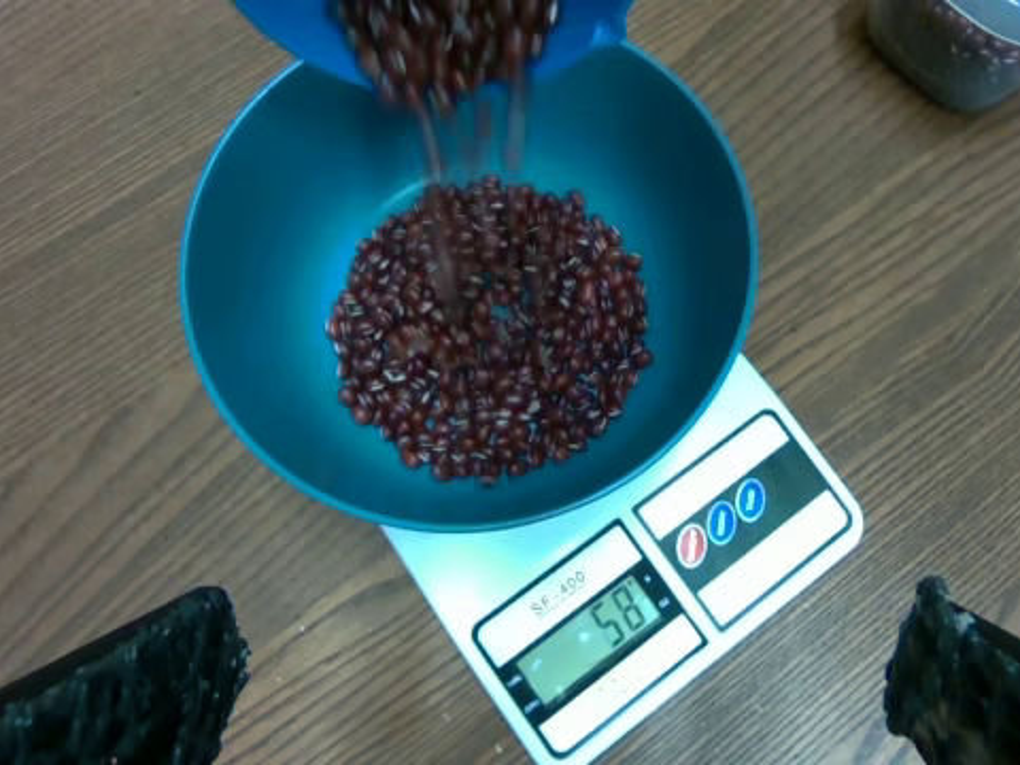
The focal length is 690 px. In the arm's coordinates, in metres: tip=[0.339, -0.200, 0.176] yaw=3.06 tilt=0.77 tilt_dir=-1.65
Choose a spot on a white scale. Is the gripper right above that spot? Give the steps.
White scale: pixel (591, 602)
Going straight down, the gripper lands at: (572, 617)
Gap right in the image ≈ 0.007 m
Gap up in the image ≈ 0.005 m
Image right, in the arm's axes = (cos(yaw), sin(yaw)) = (cos(3.06), sin(3.06)) = (-0.997, 0.082)
Image up, in the arm's axes = (-sin(yaw), cos(yaw)) = (-0.082, -0.997)
Move = gap right × image right + gap up × image up = 0.007 × (-0.997, 0.082) + 0.005 × (-0.082, -0.997) = (-0.007, -0.004) m
Target = tip + move = (0.339, -0.200) + (-0.007, -0.004) = (0.332, -0.204) m
Distance to move = √((-0.007)² + (-0.004)²) = 0.008 m
Lined up (within 0.02 m)? 0.008 < 0.02, so yes
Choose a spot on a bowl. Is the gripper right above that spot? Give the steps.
Bowl: pixel (313, 171)
Going straight down, the gripper lands at: (572, 617)
Gap right in the image ≈ -0.092 m
Gap up in the image ≈ 0.145 m
Image right, in the arm's axes = (cos(yaw), sin(yaw)) = (cos(3.06), sin(3.06)) = (-0.997, 0.082)
Image up, in the arm's axes = (-sin(yaw), cos(yaw)) = (-0.082, -0.997)
Move = gap right × image right + gap up × image up = -0.092 × (-0.997, 0.082) + 0.145 × (-0.082, -0.997) = (0.080, -0.152) m
Target = tip + move = (0.339, -0.200) + (0.080, -0.152) = (0.419, -0.352) m
Distance to move = √(0.080² + (-0.152)²) = 0.172 m
Lined up (within 0.02 m)? 0.172 ≥ 0.02, so no
